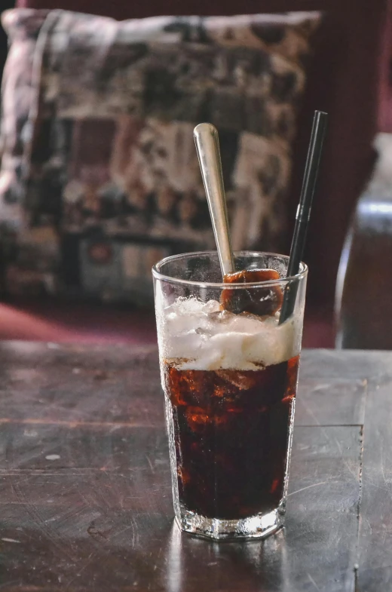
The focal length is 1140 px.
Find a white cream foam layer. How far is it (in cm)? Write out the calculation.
Position in the image: (225, 337)
Edges: (158, 331), (300, 345)
Size in pixels = √((300 - 158)² + (345 - 331)²) = 143 px
Real size ≈ 7.7 cm
Distance from the camera = focal length · real size / size in pixels = 1140 · 7.7 / 143 = 61.4 cm
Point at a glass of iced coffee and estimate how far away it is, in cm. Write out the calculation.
Position in the image: (228, 389)
Edges: (216, 253), (232, 536)
Size in pixels = √((232 - 216)² + (536 - 253)²) = 283 px
Real size ≈ 15.8 cm
Distance from the camera = focal length · real size / size in pixels = 1140 · 15.8 / 283 = 63.6 cm
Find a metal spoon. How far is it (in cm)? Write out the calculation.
Position in the image: (214, 191)
Edges: (203, 124), (228, 273)
Size in pixels = √((228 - 203)² + (273 - 124)²) = 151 px
Real size ≈ 8.6 cm
Distance from the camera = focal length · real size / size in pixels = 1140 · 8.6 / 151 = 64.9 cm
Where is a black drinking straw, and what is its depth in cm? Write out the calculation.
Position in the image: (304, 210)
Edges: (283, 322), (321, 111)
Size in pixels = √((321 - 283)² + (322 - 111)²) = 214 px
Real size ≈ 11.4 cm
Distance from the camera = focal length · real size / size in pixels = 1140 · 11.4 / 214 = 60.7 cm
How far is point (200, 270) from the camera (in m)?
0.68
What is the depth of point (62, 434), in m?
0.76
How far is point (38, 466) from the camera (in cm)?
71.0
